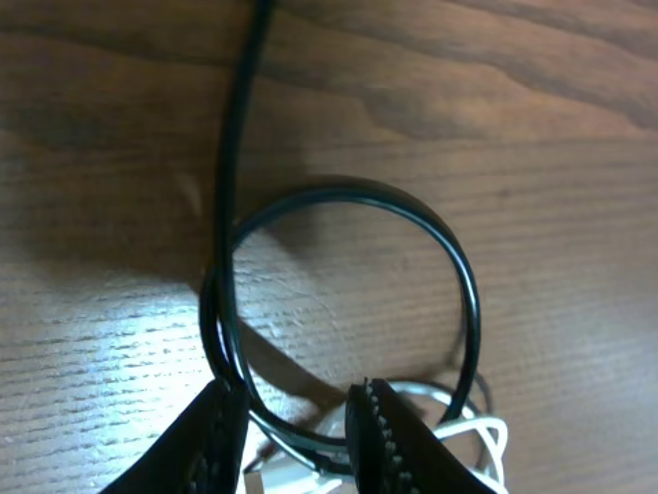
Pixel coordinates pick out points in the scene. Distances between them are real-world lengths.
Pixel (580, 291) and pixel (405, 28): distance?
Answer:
11.4cm
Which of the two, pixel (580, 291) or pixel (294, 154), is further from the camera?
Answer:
pixel (580, 291)
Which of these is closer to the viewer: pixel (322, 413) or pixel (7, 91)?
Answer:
pixel (7, 91)
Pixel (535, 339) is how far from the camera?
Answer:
16.7cm
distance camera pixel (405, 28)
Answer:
11.6cm
